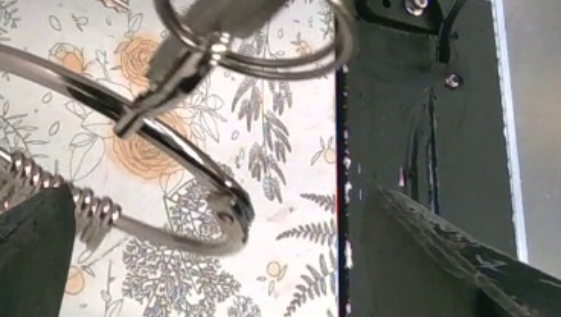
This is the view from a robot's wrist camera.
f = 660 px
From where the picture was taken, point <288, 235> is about 348 mm away.
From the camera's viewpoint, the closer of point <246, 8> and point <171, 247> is point <246, 8>.
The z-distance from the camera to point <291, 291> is 341 mm.
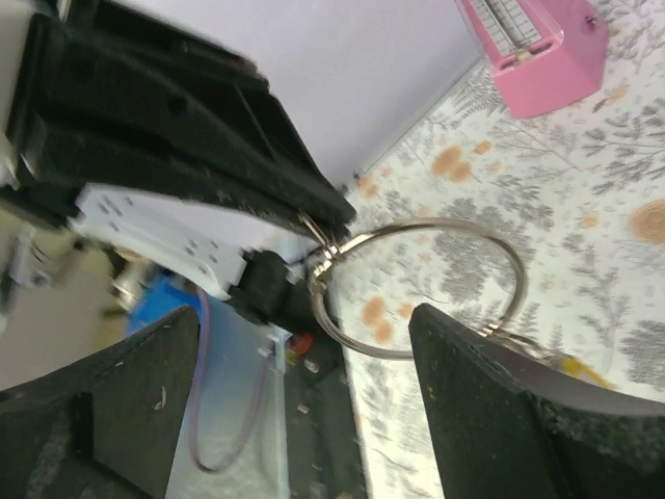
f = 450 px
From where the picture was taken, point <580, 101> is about 480 mm away.
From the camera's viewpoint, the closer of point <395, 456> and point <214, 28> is point <395, 456>.
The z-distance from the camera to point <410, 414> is 445 mm.
